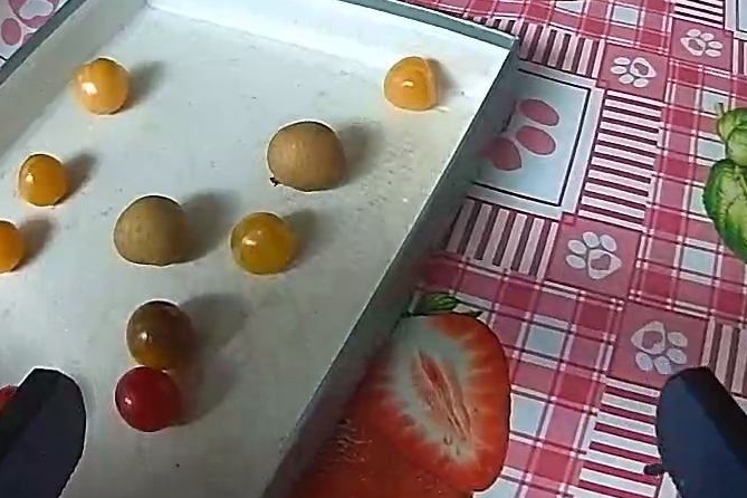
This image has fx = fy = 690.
**Question:** Does the tan round fruit seen at <307, 156> come in wider than 13 mm? Answer yes or no.
**Answer:** yes

**Question:** In the picture, does the path from the red cherry tomato seen at <146, 398> to the tan round fruit seen at <307, 156> go down or up?
**Answer:** up

**Question:** Keeping the tan round fruit seen at <307, 156> where it is, which way must the red cherry tomato seen at <146, 398> be moved to reach it, right or left?
**Answer:** right

